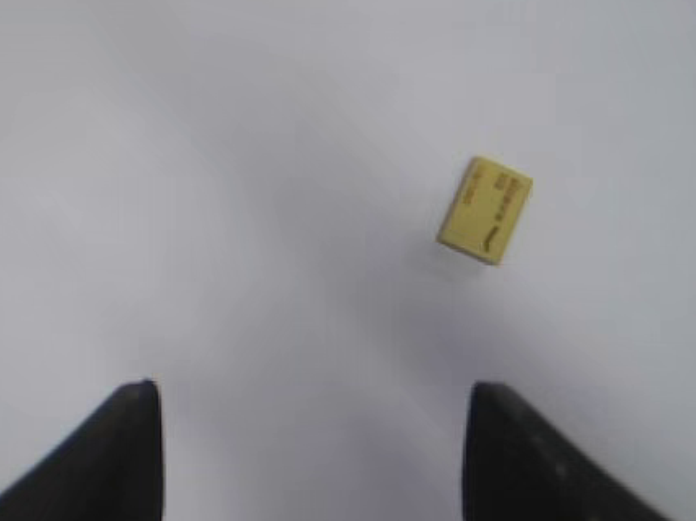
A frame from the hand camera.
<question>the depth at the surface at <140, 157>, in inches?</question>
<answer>Approx. 11.0 in.</answer>
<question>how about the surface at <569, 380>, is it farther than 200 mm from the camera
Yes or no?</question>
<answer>Yes.</answer>
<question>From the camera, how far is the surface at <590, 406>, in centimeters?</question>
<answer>Approx. 28.4 cm.</answer>
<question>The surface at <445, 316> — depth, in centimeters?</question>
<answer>Approx. 28.3 cm.</answer>
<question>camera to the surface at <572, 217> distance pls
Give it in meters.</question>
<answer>Approx. 0.290 m.</answer>
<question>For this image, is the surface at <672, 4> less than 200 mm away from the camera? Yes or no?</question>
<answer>No.</answer>
